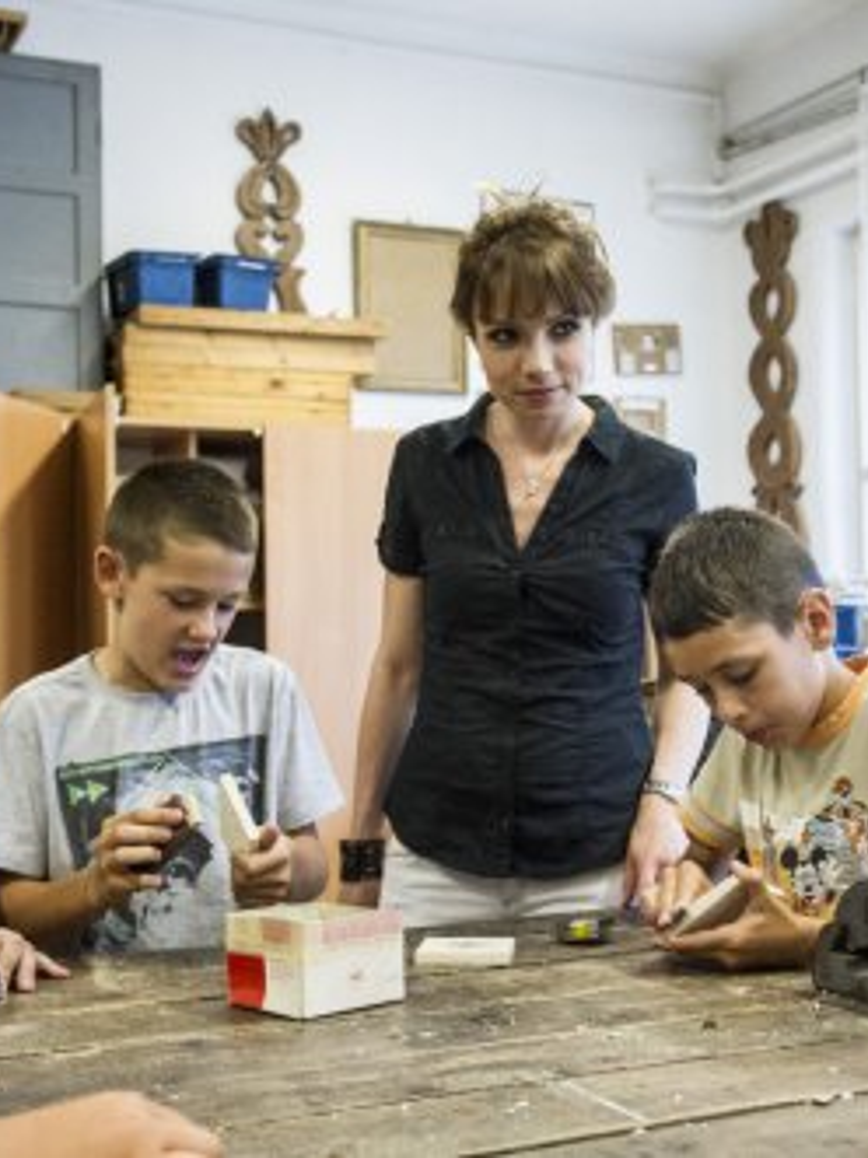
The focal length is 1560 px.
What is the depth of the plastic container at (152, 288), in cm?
460.5
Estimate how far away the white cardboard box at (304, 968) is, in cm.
148.6
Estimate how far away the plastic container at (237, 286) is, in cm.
473.8
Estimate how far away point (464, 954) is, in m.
1.696
